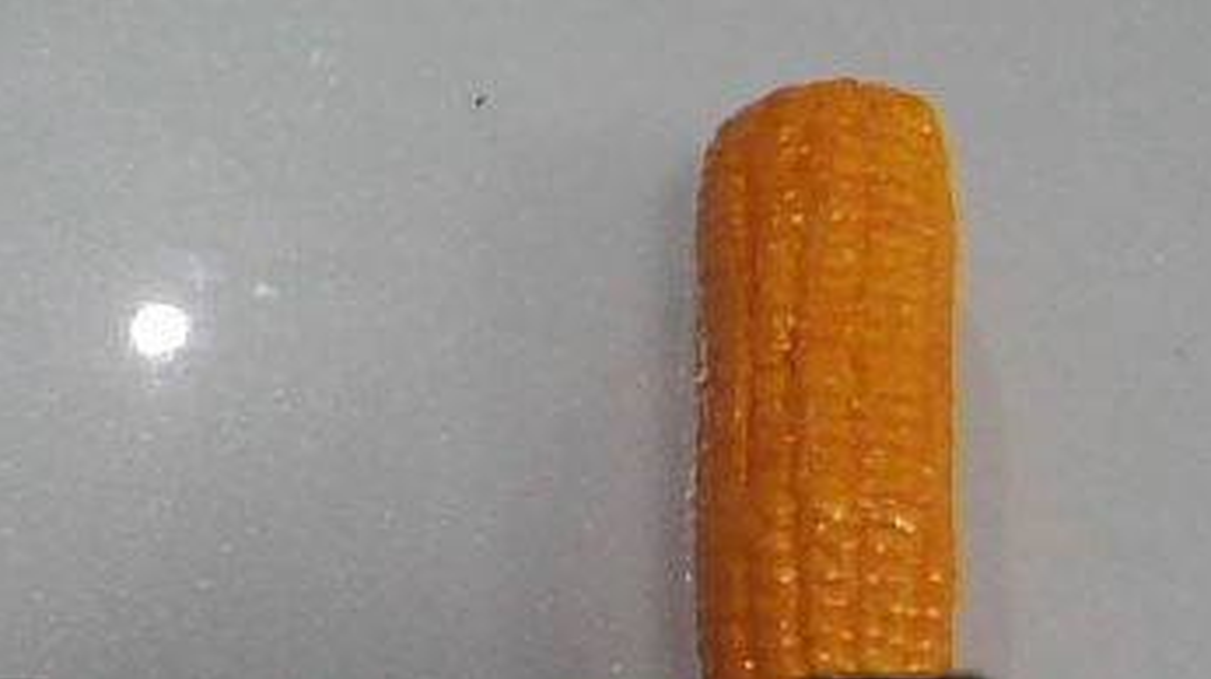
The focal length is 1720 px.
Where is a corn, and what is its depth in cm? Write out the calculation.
Location: (824, 215)
Opposite edges: (698, 451), (950, 451)
Size in the image = 950 - 698 = 252 px
Physical size ≈ 3.9 cm
Depth = focal length × physical size / size in the image = 1720 × 3.9 / 252 = 26.6 cm
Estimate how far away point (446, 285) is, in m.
0.339
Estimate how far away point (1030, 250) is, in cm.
33.3
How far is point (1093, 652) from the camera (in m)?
0.293
